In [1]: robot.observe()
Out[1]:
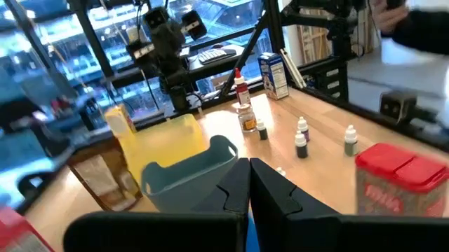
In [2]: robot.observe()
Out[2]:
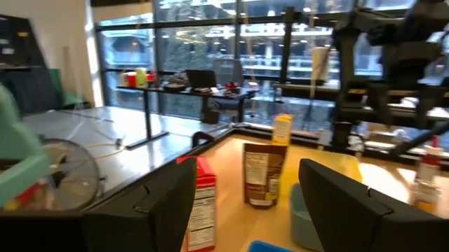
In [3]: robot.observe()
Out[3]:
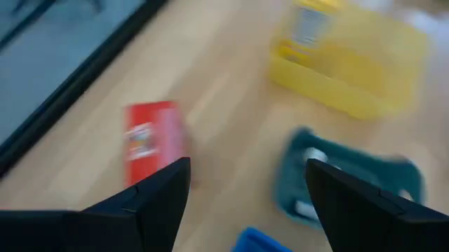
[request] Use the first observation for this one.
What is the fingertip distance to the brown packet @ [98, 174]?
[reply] roughly 33 cm
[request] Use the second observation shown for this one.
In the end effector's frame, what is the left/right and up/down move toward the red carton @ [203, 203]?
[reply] 4 cm to the left, 13 cm down
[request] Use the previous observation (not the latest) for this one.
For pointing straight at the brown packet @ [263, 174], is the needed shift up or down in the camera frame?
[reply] down
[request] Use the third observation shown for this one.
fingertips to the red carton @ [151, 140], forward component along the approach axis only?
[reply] roughly 7 cm
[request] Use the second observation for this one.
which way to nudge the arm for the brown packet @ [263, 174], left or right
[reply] right
